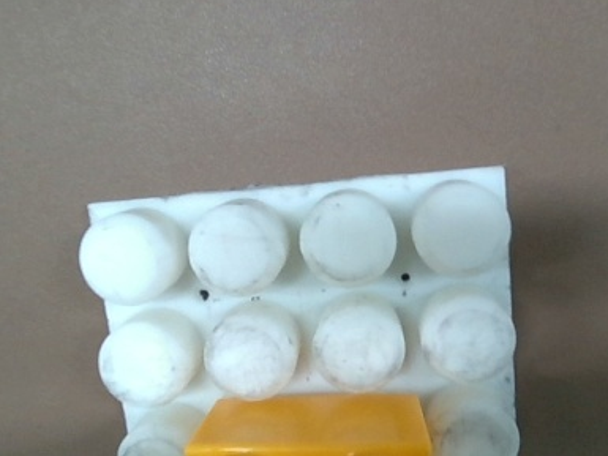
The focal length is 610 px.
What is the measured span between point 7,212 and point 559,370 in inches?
7.34

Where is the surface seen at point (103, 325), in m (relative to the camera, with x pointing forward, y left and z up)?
(0.207, 0.066, -0.033)

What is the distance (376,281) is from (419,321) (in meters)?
0.018

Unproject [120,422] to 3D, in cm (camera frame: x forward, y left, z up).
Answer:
(21.1, 6.3, -6.7)

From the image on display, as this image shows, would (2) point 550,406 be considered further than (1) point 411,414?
Yes

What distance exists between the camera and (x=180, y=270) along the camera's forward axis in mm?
186

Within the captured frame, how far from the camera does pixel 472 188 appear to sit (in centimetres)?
16.9

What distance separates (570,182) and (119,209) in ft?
0.463

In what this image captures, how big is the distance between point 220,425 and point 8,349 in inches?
3.53

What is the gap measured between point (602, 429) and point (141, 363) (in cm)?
15.0

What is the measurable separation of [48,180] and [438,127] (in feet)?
0.406

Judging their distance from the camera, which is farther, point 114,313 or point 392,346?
point 114,313

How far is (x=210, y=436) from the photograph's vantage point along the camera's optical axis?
160 mm

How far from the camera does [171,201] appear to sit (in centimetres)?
19.3

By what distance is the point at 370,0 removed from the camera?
0.183m

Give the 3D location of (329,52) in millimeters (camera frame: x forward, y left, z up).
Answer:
(186, -8, 52)

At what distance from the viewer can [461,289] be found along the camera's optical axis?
177 millimetres

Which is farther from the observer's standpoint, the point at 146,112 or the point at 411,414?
the point at 146,112

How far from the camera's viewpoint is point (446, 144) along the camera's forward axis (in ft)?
0.611

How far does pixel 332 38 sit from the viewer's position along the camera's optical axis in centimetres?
18.6

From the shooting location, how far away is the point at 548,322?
0.625ft
